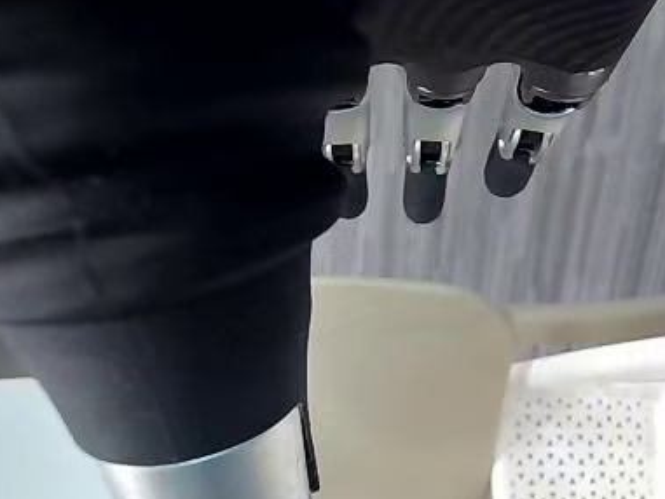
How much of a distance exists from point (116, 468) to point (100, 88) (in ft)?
0.155

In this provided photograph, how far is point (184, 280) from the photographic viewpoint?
0.200 feet

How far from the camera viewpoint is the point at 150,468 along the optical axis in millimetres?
67

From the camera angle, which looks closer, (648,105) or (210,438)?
(210,438)

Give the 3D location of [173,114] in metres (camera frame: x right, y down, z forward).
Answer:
(-0.015, -0.013, 0.054)

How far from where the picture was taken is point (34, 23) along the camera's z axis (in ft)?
0.161

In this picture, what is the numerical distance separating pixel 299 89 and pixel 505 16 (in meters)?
0.036

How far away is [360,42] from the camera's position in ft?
0.214

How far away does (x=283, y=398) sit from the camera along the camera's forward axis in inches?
2.79

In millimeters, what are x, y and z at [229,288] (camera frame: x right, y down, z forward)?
(-12, 5, 62)

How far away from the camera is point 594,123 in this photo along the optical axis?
2.523 ft

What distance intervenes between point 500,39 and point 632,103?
81.7cm

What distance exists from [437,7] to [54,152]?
5.0 centimetres

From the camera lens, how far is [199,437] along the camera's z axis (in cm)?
6.6

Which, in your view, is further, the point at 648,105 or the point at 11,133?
the point at 648,105

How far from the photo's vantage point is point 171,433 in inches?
2.57

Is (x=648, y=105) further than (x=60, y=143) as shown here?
Yes

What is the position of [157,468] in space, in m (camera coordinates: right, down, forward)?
(-0.023, 0.028, 0.066)

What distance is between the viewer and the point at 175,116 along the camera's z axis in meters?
0.054
